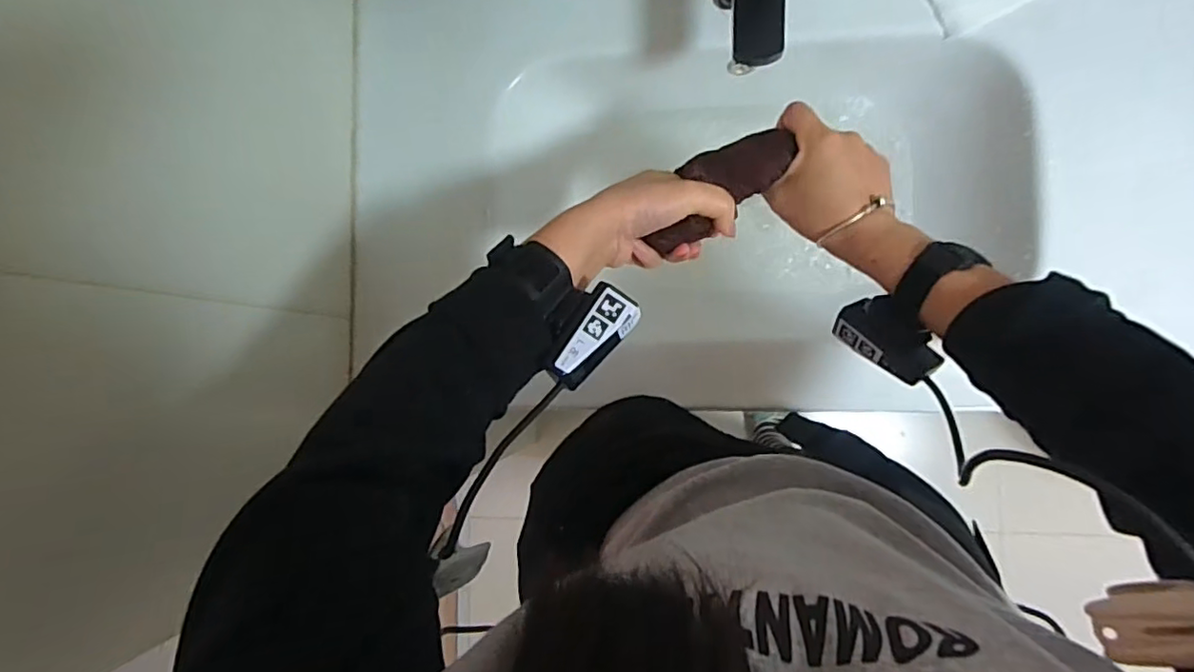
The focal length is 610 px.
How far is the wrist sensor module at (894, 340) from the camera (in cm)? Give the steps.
Opposite edges: (849, 304), (927, 378)
Actual size ≈ 7.5 cm
Size in the image = √((927 − 849)² + (378 − 304)²) = 108 px
Distance = focal length × actual size / size in the image = 610 × 7.5 / 108 = 42.4 cm
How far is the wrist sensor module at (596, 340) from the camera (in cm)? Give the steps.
Opposite edges: (622, 291), (547, 371)
Actual size ≈ 7.0 cm
Size in the image = √((622 − 547)² + (371 − 291)²) = 110 px
Distance = focal length × actual size / size in the image = 610 × 7.0 / 110 = 38.8 cm
